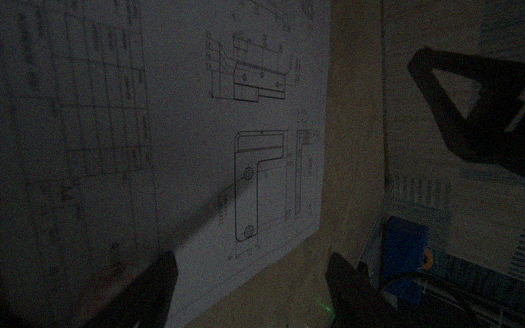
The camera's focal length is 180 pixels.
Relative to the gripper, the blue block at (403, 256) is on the right.
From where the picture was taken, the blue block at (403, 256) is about 0.38 m away.
